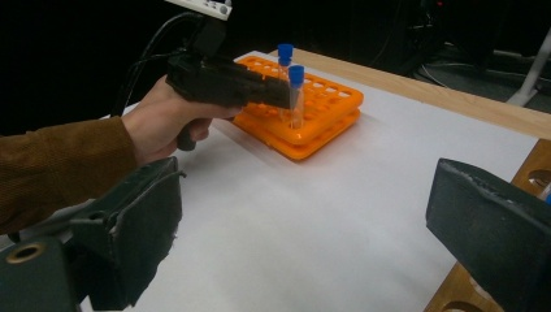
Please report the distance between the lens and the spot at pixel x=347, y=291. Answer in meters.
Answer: I'd say 0.225 m.
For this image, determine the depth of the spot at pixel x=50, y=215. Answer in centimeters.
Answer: Estimated at 27.4 cm.
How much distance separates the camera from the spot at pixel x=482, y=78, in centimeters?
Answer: Maybe 161.7 cm.
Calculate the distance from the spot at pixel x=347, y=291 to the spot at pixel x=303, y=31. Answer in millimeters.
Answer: ~1602 mm
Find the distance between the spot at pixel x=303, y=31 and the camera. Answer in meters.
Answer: The spot at pixel x=303, y=31 sits about 1.601 m away.
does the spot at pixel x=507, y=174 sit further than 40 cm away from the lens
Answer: No
